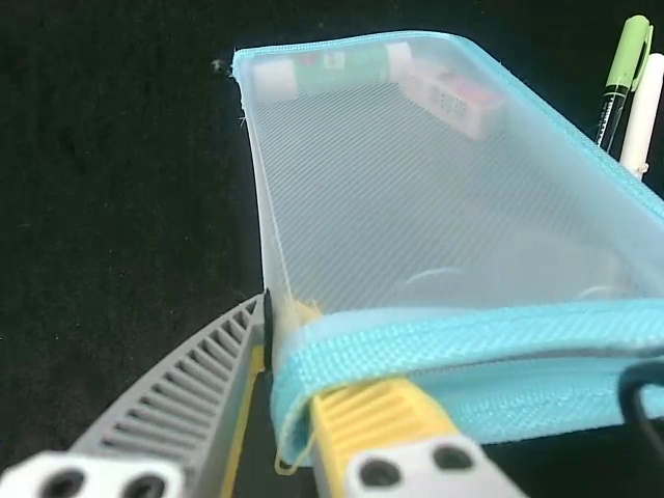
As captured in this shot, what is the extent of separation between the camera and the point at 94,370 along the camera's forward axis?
0.275 metres

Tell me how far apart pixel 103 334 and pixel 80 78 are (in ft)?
0.503

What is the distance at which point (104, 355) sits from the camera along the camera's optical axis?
0.276 metres

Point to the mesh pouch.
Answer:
(415, 186)

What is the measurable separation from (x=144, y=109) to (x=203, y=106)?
35 millimetres

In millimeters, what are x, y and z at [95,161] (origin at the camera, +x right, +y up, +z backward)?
(-133, 49, -282)

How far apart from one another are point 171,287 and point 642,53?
0.305 metres

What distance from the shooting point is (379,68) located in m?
0.257

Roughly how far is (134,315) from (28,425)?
0.295ft

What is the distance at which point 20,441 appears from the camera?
27.6 centimetres

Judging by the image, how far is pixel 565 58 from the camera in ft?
0.900

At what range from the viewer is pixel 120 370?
275 millimetres

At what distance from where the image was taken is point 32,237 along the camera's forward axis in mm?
281

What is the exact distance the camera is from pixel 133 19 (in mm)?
285

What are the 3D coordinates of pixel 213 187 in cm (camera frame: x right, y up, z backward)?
(-6.3, 3.3, -27.8)
